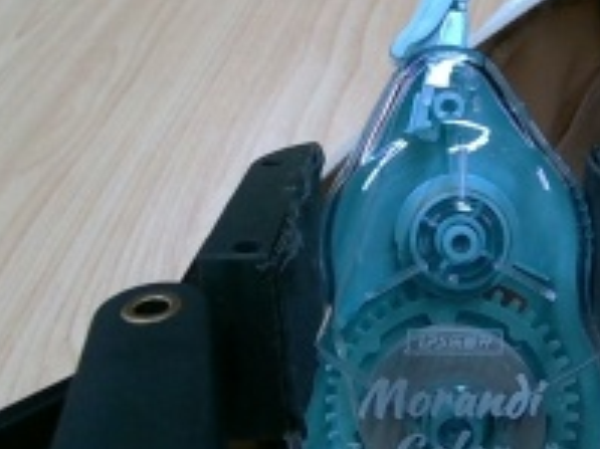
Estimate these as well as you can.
I'd like to know the distance between pixel x=200, y=82 and the correction tape at x=456, y=317.
1) 0.249 m
2) 0.481 m
3) 0.129 m
4) 0.067 m
1
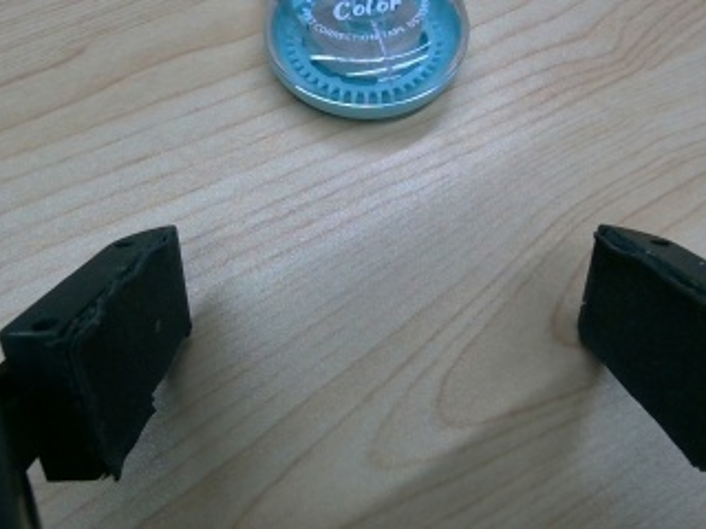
I'd like to know the distance between pixel x=552, y=95 and the blue tape dispenser at x=367, y=51.
1) 0.030 m
2) 0.018 m
3) 0.053 m
3
